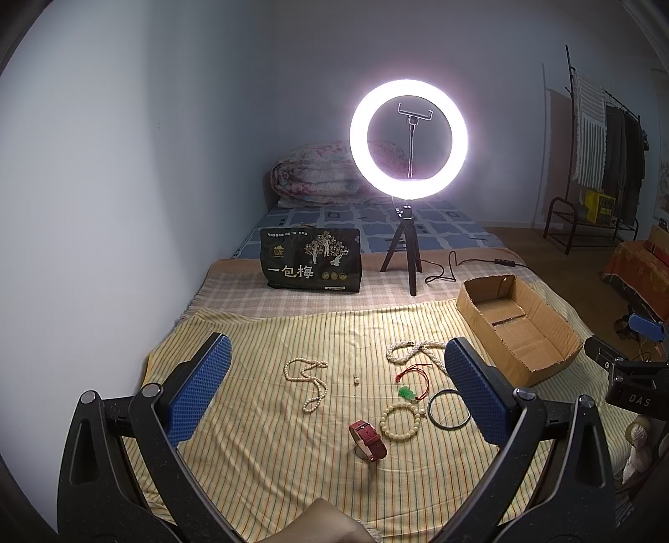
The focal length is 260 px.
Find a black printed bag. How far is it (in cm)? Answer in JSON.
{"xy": [303, 257], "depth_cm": 59.1}
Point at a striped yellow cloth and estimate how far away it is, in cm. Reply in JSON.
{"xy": [263, 459], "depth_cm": 25.8}
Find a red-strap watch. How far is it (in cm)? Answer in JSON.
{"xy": [370, 447], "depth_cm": 23.8}
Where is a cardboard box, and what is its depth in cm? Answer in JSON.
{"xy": [528, 340], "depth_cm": 39.4}
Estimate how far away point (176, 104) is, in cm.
45.0
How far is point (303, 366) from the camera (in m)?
0.408
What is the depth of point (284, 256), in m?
0.597
